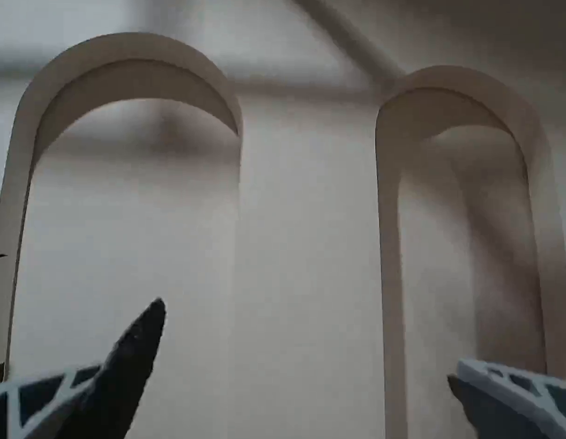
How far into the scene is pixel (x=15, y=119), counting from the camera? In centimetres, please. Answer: about 152.2 centimetres
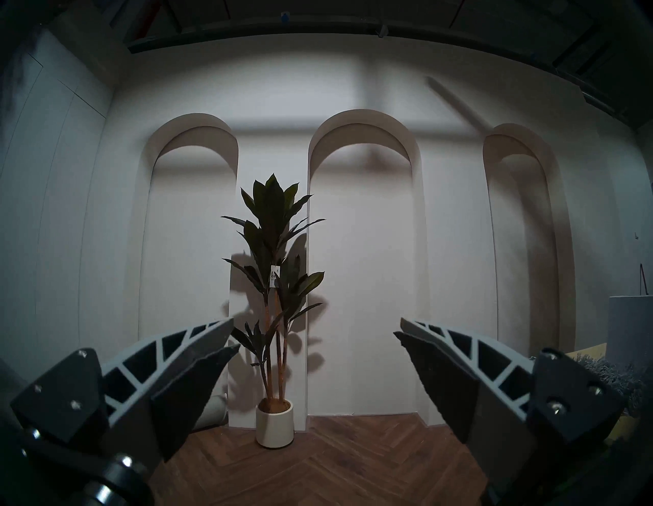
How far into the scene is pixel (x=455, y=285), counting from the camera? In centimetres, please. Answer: about 158.7 centimetres
